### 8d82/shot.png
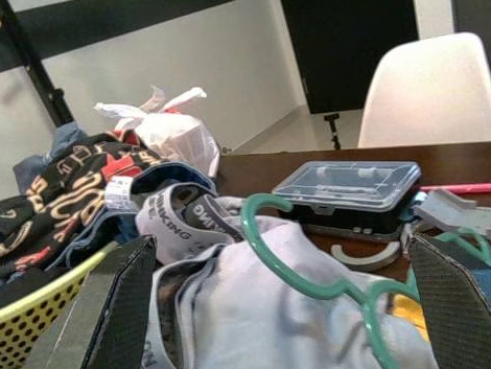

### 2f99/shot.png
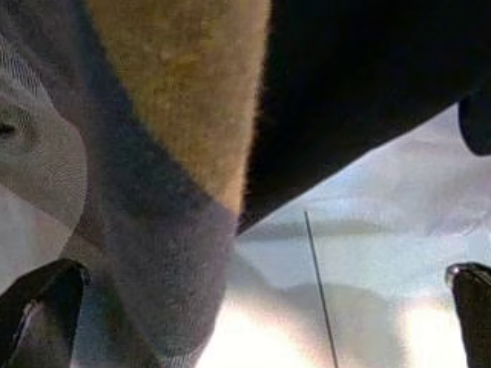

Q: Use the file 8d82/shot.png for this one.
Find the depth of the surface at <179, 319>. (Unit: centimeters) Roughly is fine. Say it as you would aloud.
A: twenty-one centimetres
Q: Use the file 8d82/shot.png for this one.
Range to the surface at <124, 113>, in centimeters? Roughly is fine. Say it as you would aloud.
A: seventy centimetres
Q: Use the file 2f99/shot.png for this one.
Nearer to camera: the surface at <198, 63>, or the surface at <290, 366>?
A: the surface at <198, 63>
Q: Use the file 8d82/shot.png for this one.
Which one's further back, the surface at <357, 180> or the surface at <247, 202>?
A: the surface at <357, 180>
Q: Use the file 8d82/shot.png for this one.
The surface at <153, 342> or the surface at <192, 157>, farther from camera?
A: the surface at <192, 157>
